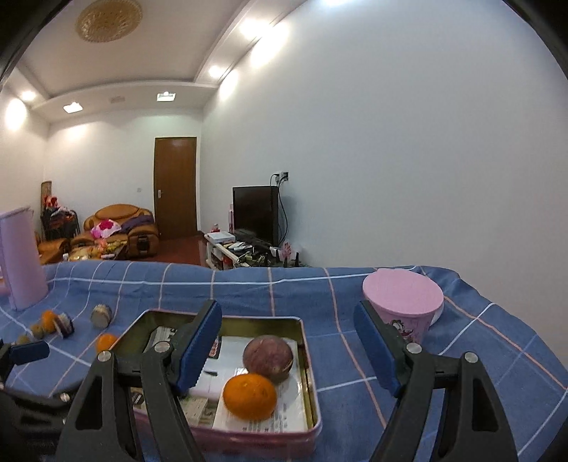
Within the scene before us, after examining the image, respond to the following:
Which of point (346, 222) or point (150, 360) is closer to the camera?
point (150, 360)

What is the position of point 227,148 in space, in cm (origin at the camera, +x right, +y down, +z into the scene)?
(-78.5, -128.9, 263.5)

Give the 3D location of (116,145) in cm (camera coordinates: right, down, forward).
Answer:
(-323.4, -189.6, 290.2)

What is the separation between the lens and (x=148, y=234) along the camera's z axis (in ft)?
9.244

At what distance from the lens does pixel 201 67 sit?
2.253m

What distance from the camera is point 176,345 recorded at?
0.072 m

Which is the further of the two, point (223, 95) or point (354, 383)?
point (223, 95)

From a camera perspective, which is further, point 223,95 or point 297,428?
point 223,95

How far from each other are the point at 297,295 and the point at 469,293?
27.7cm

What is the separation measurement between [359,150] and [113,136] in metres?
4.396

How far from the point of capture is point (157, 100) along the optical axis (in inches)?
112.33

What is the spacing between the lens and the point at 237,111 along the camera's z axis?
2321 mm

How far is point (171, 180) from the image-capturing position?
374.8 cm

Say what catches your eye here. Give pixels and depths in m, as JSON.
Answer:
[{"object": "wall socket", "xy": [280, 175], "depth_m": 1.674}, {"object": "low white stand", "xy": [234, 259], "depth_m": 1.638}]

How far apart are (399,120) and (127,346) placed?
119.1 cm

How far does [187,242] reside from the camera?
12.654ft

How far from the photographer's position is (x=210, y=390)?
0.175 m

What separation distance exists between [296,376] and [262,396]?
68 millimetres
